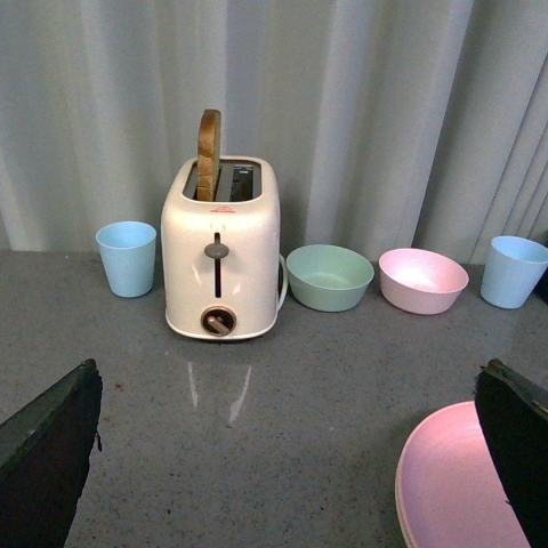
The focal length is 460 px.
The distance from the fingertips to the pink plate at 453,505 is 35.0 cm.
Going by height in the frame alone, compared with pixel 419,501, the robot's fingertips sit higher.
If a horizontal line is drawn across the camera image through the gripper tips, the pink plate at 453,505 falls below it.
